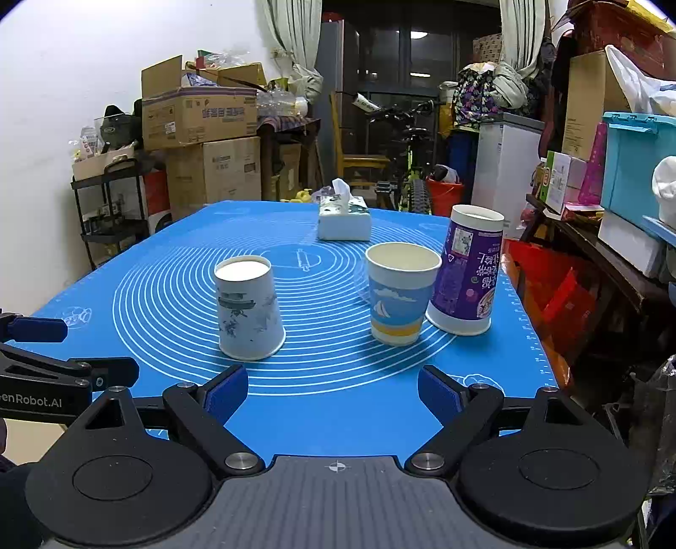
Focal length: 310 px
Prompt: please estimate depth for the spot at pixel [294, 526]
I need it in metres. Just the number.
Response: 0.040

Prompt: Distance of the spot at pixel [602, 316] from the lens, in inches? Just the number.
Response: 21.1

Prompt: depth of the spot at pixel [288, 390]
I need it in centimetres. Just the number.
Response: 24.8

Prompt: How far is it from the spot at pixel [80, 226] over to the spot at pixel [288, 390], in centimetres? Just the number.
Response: 149.9

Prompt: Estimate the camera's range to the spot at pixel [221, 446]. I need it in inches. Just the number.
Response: 2.4

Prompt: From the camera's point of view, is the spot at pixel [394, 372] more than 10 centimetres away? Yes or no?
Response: yes

